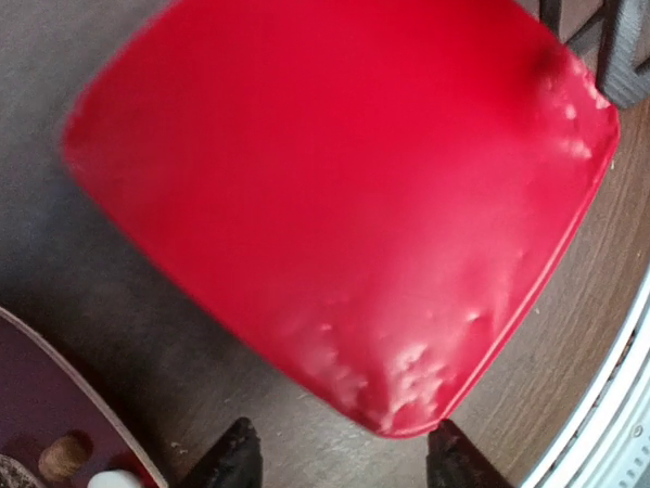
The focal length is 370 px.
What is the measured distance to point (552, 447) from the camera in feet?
0.597

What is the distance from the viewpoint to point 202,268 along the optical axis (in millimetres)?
115

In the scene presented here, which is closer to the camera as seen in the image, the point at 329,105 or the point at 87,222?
the point at 329,105

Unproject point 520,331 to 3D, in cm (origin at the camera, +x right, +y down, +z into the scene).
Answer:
(11.2, 5.0, 18.5)

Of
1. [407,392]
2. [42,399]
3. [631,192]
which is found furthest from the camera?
[631,192]

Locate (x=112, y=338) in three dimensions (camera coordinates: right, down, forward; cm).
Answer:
(-11.6, 5.1, 17.3)

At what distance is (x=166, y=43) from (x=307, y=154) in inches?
2.90

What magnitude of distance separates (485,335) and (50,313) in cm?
22.4

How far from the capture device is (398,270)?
0.388ft

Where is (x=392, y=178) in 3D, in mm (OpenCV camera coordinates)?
(22, -22, 120)

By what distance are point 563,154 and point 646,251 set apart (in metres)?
0.158

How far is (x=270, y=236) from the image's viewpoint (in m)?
0.117

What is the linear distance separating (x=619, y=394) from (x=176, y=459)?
29.4cm

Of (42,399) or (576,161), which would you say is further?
(42,399)

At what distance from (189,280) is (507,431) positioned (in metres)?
0.195

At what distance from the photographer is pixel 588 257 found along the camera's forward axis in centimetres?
19.1

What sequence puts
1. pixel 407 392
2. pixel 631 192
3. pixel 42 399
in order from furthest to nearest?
pixel 631 192 > pixel 42 399 > pixel 407 392

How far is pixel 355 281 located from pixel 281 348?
1.28 inches

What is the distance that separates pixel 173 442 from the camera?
6.73 inches

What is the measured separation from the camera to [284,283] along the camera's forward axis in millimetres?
116

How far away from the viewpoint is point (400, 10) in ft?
0.411

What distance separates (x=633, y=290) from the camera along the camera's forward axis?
192 mm

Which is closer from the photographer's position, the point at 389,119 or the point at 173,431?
the point at 389,119
